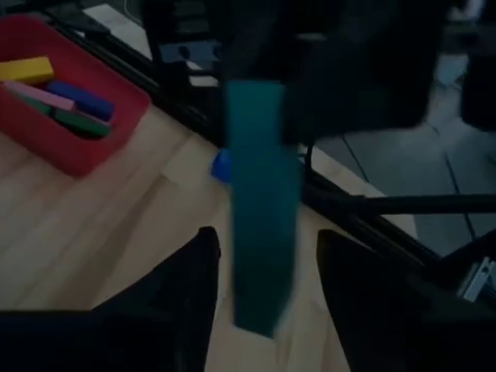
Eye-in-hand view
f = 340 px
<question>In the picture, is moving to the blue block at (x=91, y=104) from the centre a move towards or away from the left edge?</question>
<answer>towards</answer>
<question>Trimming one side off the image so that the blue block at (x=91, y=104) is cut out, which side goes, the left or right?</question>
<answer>left</answer>
